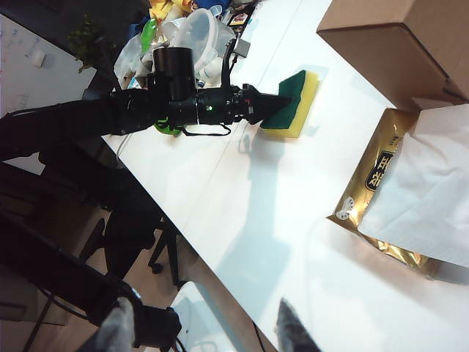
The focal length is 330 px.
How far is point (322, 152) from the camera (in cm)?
46.7
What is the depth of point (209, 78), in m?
0.843
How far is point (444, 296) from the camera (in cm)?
29.2
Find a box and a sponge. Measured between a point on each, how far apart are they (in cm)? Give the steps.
Box: at (407, 45), depth ≈ 23.2 cm
Sponge: at (286, 124), depth ≈ 51.7 cm
Gap across the image ≈ 4.5 cm
Depth gap = 51.7 − 23.2 = 28.5 cm
Distance = √(gap across the image² + depth gap²) = √(4.5² + 28.5²) = 28.9 cm
